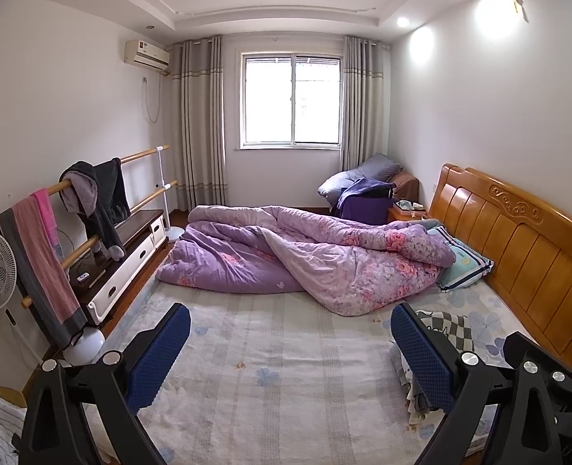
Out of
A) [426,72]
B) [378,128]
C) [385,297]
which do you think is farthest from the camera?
[378,128]

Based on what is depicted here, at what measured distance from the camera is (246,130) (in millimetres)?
3409

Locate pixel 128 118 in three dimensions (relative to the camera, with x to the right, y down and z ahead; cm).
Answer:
(-179.6, -129.1, 224.6)

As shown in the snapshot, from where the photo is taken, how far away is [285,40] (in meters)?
2.763

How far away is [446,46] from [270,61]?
2354mm

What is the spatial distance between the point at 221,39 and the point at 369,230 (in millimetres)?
3212

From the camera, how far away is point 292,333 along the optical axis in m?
1.005

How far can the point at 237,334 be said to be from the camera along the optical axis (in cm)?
98.6

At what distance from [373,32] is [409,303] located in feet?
10.749

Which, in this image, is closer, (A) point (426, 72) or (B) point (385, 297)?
(B) point (385, 297)

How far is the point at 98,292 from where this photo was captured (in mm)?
1444

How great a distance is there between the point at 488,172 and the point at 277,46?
3.033m

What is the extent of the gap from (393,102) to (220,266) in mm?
3162

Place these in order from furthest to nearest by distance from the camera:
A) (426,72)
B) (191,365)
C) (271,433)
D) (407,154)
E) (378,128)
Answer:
(378,128) > (407,154) > (426,72) > (191,365) > (271,433)

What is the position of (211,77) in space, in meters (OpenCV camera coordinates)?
(-1.019, -2.100, 2.875)

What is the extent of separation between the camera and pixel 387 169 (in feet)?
9.297

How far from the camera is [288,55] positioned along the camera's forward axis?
9.664ft

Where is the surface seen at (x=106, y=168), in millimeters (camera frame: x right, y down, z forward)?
(-1449, -514, 1620)

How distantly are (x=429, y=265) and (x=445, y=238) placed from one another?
1.786 feet

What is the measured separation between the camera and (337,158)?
3442mm

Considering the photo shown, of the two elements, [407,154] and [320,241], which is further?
[407,154]

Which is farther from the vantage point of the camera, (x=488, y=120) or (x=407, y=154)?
(x=407, y=154)

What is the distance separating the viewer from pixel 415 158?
256.9cm
